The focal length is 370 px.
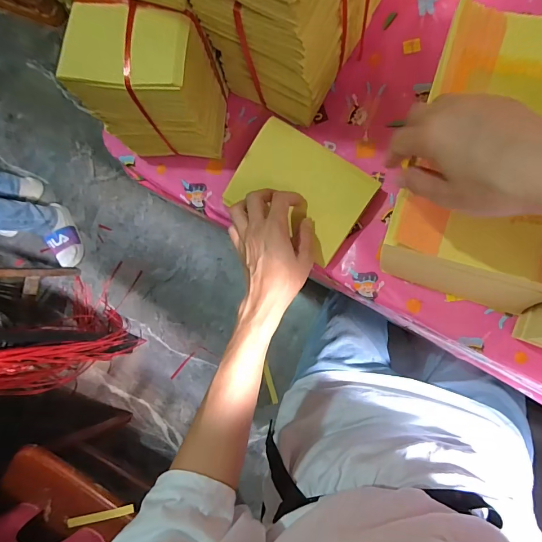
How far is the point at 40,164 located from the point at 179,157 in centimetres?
123.5

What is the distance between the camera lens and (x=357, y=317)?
2.069 ft

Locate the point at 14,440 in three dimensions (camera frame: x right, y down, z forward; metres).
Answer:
(-0.877, 0.591, 1.307)

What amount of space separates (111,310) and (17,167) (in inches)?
25.27

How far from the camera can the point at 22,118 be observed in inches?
59.14

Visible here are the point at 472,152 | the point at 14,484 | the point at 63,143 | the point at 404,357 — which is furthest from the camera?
the point at 63,143

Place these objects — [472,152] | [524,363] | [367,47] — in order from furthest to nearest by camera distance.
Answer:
1. [367,47]
2. [524,363]
3. [472,152]

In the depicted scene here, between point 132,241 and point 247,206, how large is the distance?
1059 mm

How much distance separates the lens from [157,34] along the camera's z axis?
0.378 metres

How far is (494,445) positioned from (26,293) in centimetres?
130.4

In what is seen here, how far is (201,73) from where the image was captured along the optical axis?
1.377 ft

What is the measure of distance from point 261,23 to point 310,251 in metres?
0.213

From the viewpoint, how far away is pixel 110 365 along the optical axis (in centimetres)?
129.4

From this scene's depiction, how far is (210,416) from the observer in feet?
1.132

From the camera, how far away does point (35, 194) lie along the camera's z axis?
4.740 ft

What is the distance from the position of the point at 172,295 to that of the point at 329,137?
0.964m

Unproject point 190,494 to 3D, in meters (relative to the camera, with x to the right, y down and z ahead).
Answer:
(-0.071, 0.199, 0.318)

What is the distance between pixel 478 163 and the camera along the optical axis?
0.213 metres

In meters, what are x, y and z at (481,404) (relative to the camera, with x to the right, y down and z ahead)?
(0.319, 0.202, 0.509)

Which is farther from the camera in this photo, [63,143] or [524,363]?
[63,143]

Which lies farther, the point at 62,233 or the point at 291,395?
the point at 62,233

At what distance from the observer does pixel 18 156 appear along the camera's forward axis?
1489 millimetres

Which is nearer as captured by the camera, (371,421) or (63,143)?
(371,421)
